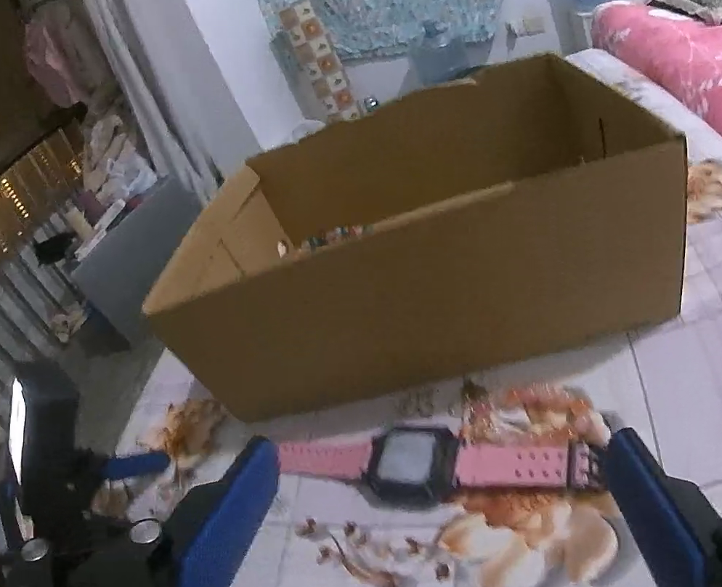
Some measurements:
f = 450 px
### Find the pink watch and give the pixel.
(422, 463)

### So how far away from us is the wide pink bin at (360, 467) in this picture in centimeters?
No wide pink bin in this image

